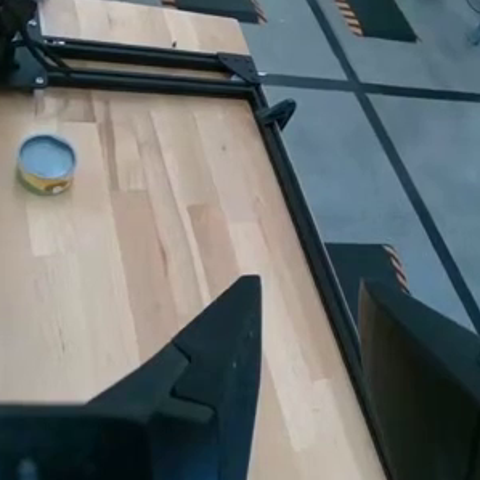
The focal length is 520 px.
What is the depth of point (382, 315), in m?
0.088
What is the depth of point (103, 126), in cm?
68.1
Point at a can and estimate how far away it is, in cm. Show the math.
Position in the image: (47, 161)
Opposite edges: (46, 135), (46, 193)
Apparent span = 193 − 135 = 58 px
Physical span ≈ 6.8 cm
Distance = focal length × physical span ÷ apparent span = 520 × 6.8 ÷ 58 = 61.0 cm
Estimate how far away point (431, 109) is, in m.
2.656
